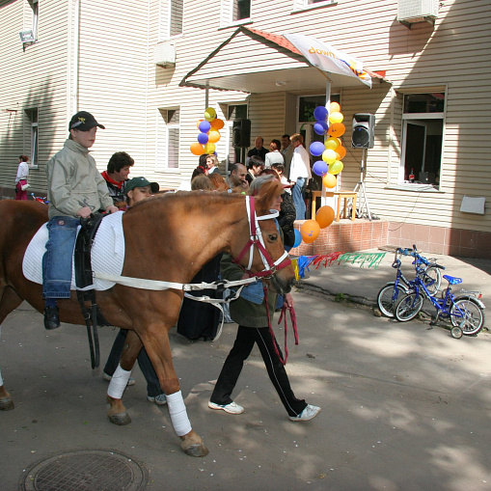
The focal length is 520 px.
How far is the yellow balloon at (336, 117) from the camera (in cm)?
1099.2
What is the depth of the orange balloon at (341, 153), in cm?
1139.8
